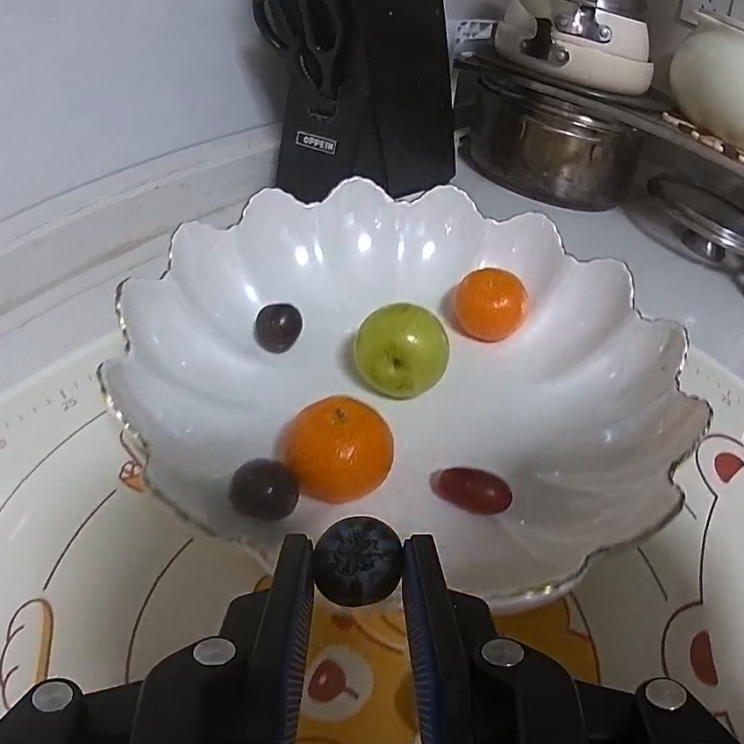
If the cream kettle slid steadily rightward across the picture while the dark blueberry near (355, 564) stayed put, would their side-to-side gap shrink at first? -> No.
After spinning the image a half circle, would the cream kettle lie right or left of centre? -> Left.
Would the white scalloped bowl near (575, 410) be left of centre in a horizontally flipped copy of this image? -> Yes.
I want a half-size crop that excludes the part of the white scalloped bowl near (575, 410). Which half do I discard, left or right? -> Right.
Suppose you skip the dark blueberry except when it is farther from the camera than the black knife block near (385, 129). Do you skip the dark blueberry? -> Yes.
